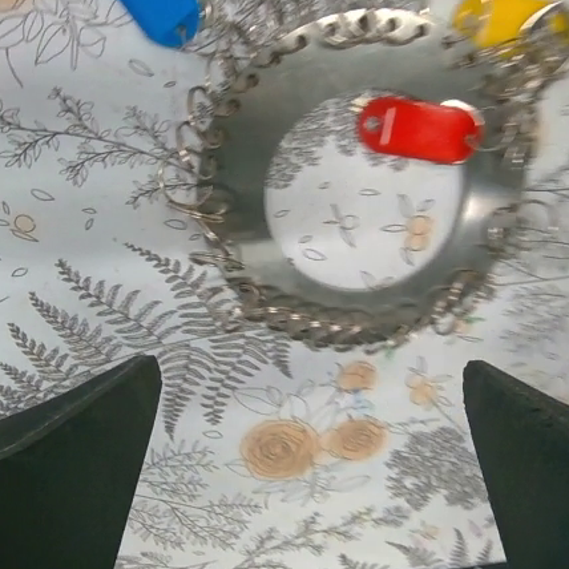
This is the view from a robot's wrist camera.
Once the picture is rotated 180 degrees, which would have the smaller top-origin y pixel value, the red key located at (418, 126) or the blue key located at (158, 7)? The red key.
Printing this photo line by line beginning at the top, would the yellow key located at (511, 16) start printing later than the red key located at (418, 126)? No.
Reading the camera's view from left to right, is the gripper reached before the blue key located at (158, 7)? No.
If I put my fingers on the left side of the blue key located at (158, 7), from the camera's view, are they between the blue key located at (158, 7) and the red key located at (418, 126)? No.
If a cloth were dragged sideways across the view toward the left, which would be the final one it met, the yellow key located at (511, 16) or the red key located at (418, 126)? The red key.
